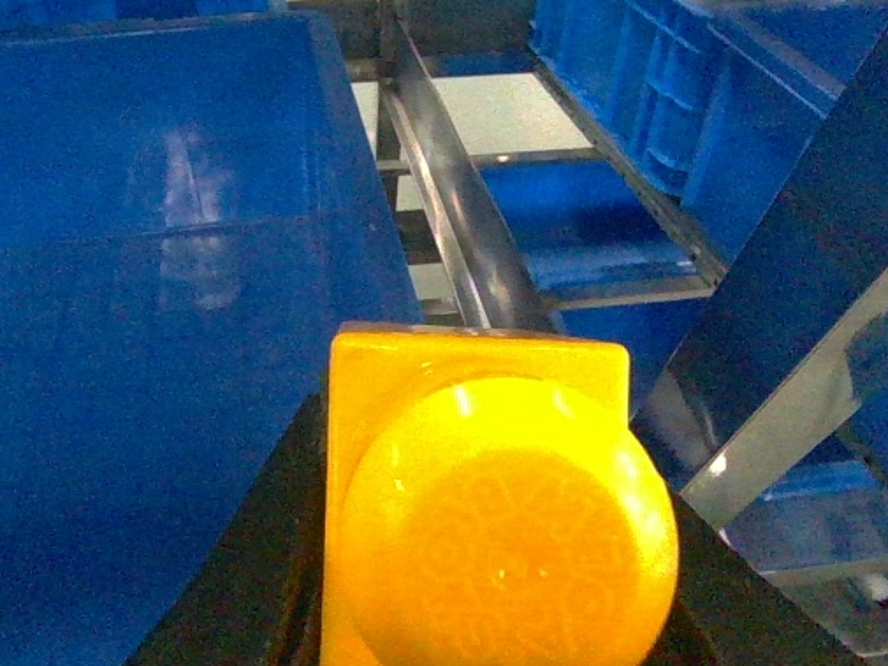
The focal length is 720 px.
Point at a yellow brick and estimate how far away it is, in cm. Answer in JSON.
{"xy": [491, 503], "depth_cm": 6.1}
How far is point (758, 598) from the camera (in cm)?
6.4
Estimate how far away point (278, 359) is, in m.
0.47
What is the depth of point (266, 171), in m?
0.55
